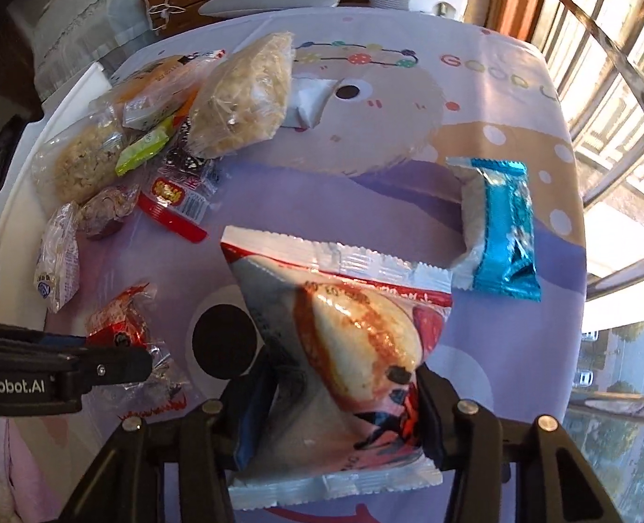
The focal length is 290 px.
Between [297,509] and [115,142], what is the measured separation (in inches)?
11.03

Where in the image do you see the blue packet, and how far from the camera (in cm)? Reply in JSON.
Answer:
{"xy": [506, 226], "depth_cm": 11.3}

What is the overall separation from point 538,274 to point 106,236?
304 millimetres

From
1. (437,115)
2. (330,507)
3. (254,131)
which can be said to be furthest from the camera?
(437,115)

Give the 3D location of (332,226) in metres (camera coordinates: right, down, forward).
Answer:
(0.005, -0.019, 0.152)

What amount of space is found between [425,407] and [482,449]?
0.083 feet

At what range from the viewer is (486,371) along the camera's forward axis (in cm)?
11.4

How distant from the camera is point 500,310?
0.122 m

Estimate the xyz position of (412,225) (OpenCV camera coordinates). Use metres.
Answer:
(0.048, -0.019, 0.144)

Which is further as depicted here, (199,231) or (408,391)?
(199,231)

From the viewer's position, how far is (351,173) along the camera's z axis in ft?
0.528

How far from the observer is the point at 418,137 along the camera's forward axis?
0.531 ft

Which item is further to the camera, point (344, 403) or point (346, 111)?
point (346, 111)

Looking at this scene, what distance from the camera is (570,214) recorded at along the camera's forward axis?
5.05 inches

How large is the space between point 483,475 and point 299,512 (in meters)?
0.118

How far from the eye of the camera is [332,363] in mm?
69

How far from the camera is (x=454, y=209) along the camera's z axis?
0.143 m

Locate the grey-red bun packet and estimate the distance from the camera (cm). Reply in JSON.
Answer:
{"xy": [351, 357], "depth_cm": 6.9}

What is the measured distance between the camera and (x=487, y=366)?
0.115 meters
